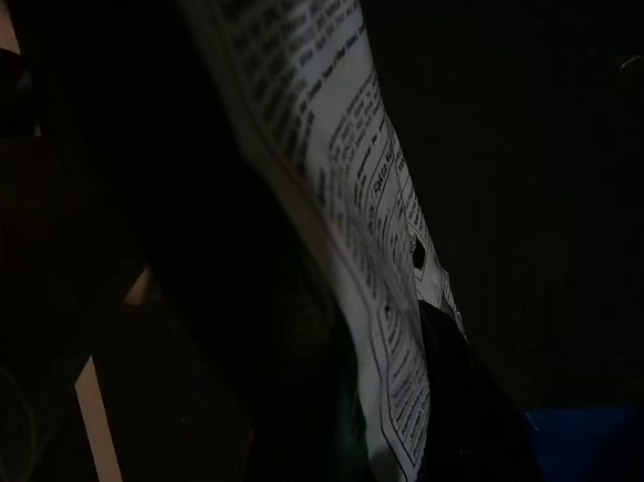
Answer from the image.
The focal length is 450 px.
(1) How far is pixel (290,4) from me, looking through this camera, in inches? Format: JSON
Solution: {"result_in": 2.1}
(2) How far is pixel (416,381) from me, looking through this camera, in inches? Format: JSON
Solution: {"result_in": 2.6}
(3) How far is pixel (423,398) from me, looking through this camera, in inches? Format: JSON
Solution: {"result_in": 2.7}
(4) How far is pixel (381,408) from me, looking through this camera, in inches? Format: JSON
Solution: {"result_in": 2.4}
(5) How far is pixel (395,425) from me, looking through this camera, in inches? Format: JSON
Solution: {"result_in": 2.4}
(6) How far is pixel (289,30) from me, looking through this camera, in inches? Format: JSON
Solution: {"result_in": 2.1}
